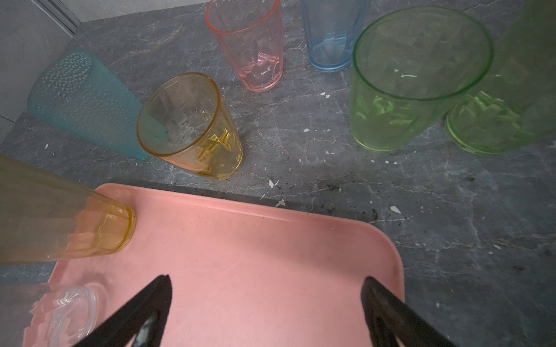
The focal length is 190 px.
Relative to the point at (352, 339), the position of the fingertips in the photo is higher.
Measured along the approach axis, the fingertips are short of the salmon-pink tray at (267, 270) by 3 in.
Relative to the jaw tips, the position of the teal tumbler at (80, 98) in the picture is higher.
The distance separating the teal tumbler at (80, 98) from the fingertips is 9 in.
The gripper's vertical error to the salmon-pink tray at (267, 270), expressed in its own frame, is 3 in down.
